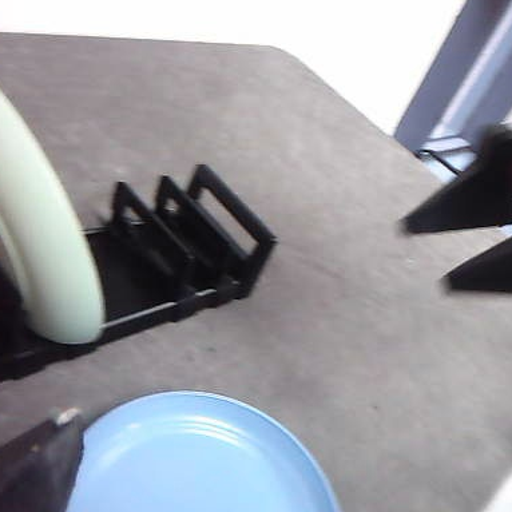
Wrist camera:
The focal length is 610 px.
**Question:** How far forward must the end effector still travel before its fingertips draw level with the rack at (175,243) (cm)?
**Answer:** about 39.2 cm

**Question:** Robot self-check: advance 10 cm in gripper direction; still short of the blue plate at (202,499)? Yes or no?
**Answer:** yes

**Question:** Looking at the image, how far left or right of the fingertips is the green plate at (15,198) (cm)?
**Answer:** 16.2 cm left

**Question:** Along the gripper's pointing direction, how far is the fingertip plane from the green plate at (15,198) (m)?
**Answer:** about 0.220 m

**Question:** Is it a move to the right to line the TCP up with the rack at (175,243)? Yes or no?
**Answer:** no

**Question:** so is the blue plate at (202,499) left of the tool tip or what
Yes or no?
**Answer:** yes

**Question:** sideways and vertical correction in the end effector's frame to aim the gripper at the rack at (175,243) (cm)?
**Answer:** 11.8 cm left, 8.3 cm down

